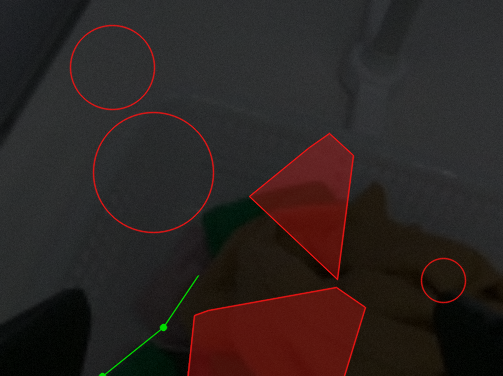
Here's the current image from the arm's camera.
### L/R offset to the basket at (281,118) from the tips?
Estimate: 0.005 m to the right.

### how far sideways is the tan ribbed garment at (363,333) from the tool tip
Approximately 0.045 m to the right.

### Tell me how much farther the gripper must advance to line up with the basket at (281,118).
Approximately 0.235 m.

